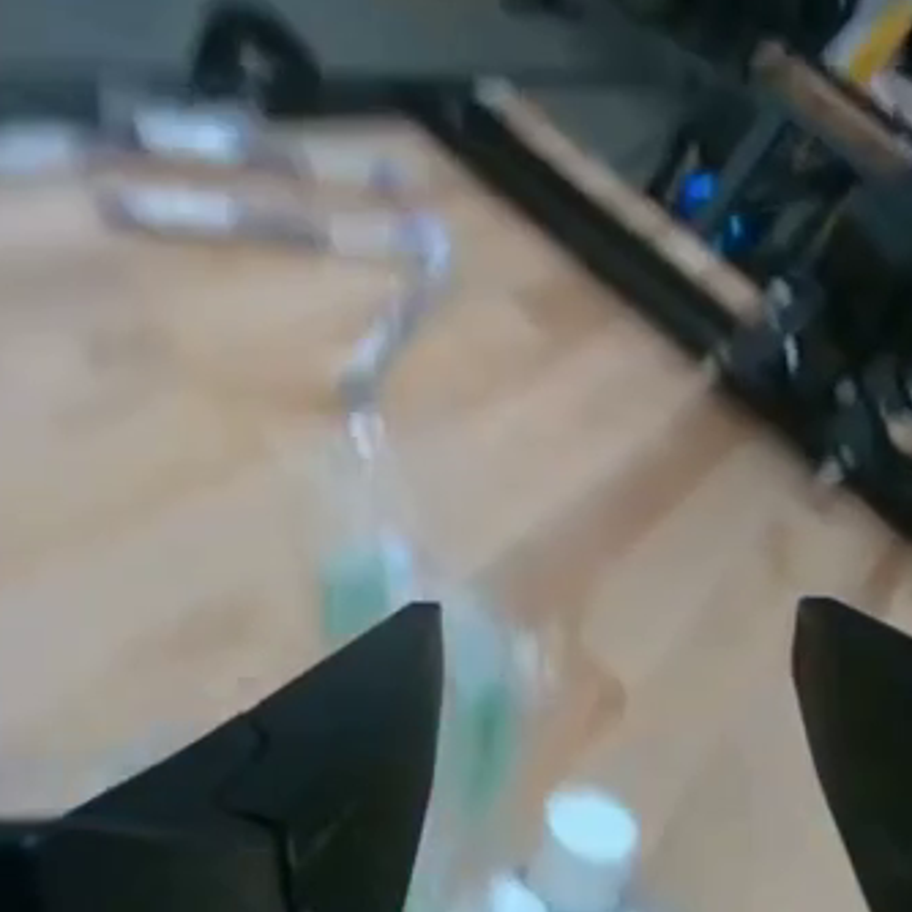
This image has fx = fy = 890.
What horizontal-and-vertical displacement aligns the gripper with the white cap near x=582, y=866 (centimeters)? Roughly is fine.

left by 0 cm, then down by 10 cm

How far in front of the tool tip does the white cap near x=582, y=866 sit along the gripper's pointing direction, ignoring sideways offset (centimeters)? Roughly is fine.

7 cm

